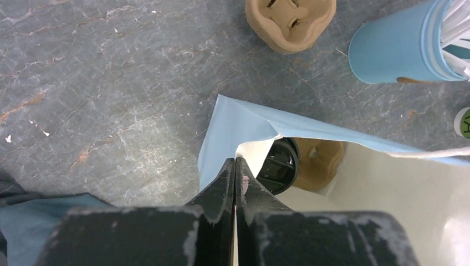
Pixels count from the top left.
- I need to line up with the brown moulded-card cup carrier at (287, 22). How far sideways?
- 7.6 centimetres right, approximately.
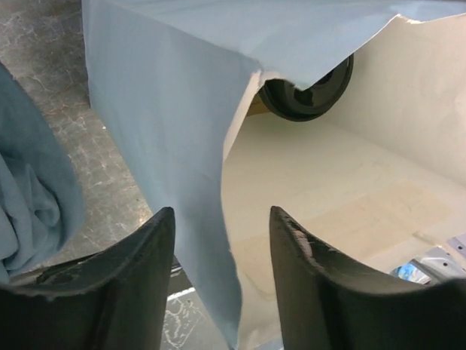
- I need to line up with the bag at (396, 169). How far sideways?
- 13.5 centimetres right, approximately.
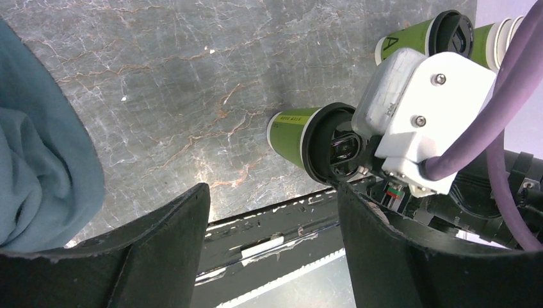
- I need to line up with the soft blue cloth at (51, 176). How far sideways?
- 18.7 centimetres left, approximately.
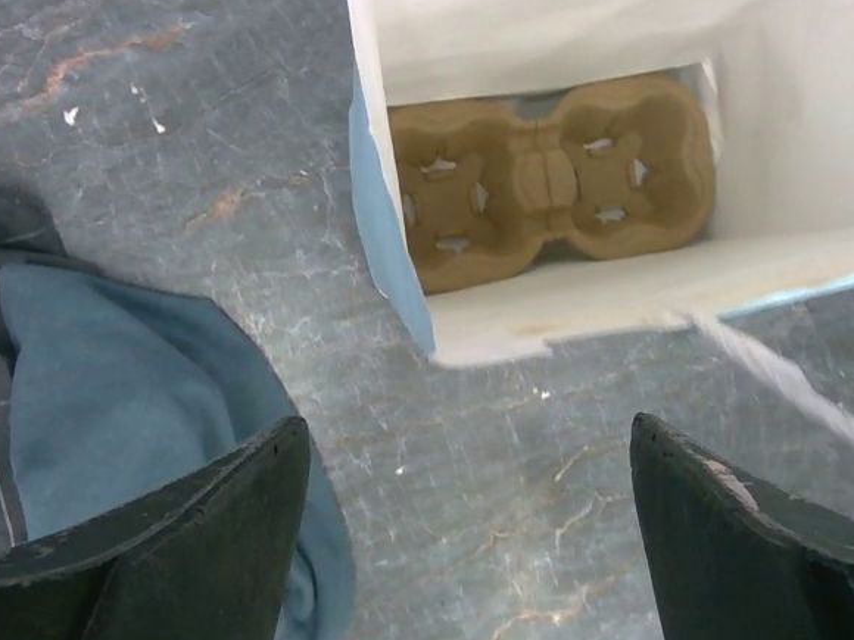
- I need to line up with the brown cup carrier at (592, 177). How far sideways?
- 8.1 centimetres right, approximately.
